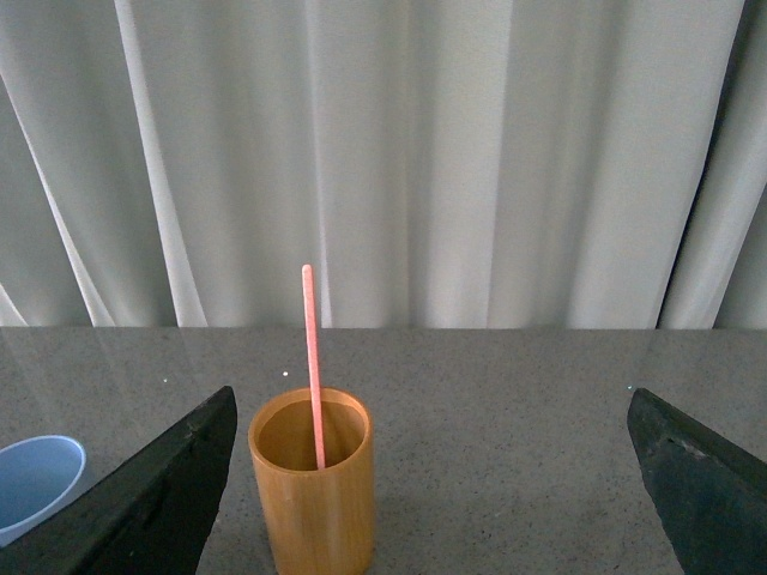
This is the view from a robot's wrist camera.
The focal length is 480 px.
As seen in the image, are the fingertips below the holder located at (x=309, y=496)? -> No.
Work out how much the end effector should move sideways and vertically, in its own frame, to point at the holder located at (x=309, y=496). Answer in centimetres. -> Aligning the claw with the holder located at (x=309, y=496) in gripper coordinates takes 5.3 centimetres to the left and 18.2 centimetres down.
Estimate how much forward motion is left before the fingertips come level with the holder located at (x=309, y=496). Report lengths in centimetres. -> Approx. 11.3 centimetres.
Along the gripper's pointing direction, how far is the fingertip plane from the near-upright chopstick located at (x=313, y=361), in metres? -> The near-upright chopstick located at (x=313, y=361): 0.194 metres.
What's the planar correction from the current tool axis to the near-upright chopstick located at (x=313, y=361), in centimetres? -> Aligning the claw with the near-upright chopstick located at (x=313, y=361) in the gripper's own frame takes 5.9 centimetres to the left and 14.2 centimetres down.
